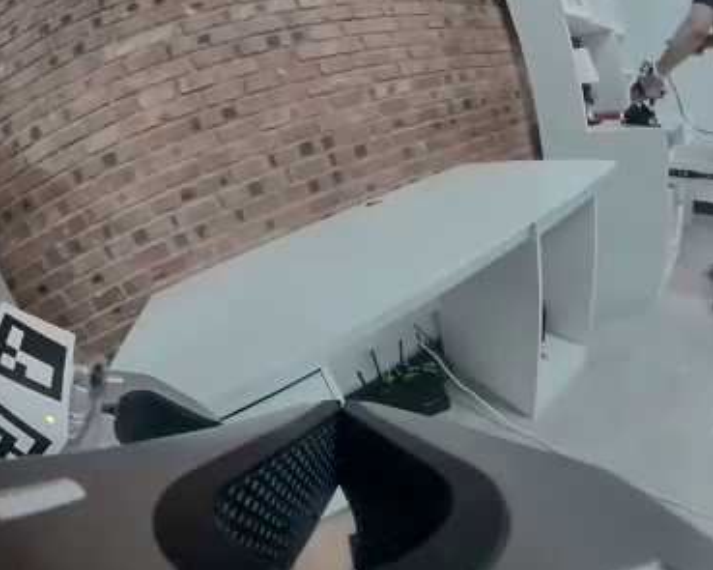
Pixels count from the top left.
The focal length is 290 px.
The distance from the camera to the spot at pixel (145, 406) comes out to 210 mm.
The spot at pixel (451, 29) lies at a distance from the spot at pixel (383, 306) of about 1190 mm.
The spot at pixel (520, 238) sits 456 mm from the camera.
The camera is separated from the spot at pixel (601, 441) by 660 mm.
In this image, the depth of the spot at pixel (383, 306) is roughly 368 mm.
